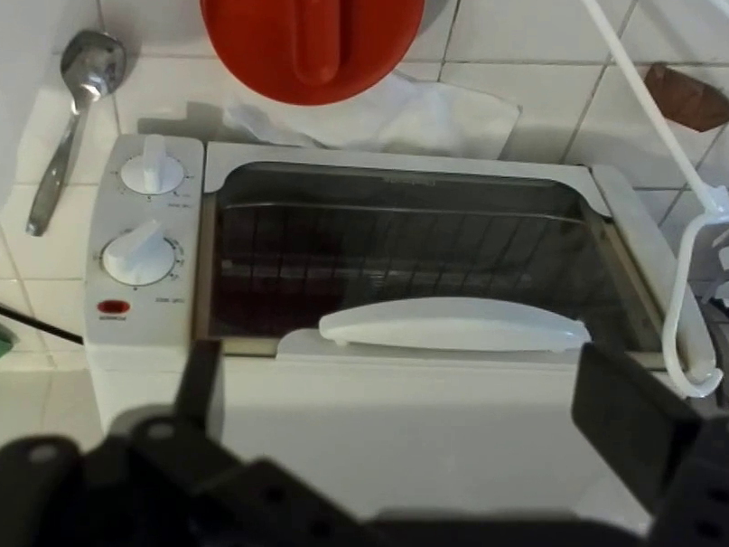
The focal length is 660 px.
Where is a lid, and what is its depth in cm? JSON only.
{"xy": [311, 23], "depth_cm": 34.6}
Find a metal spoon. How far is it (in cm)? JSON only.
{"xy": [90, 61], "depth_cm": 41.1}
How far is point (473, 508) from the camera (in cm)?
50.2
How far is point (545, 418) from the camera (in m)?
0.404
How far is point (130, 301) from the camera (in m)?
0.358
